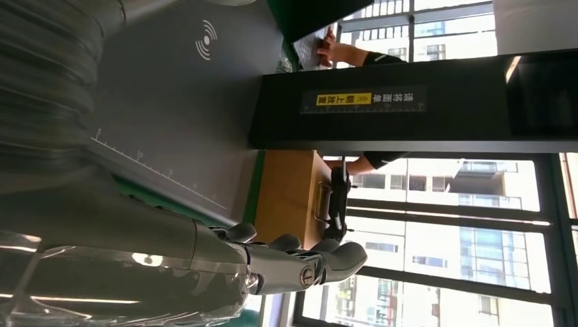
[request] How far is the point at (180, 204) from the point at (123, 182)? Give it in millimeters. Roughly is fine.
[reply] 93 mm.
[request] Work out how far the point at (180, 204) is from the camera's viewpoint. Give it in millimeters. Roughly is fine.
[reply] 385 mm.
[request] Is the point at (123, 182) in excess of 100 mm from the lens? Answer yes or no.
[reply] Yes.
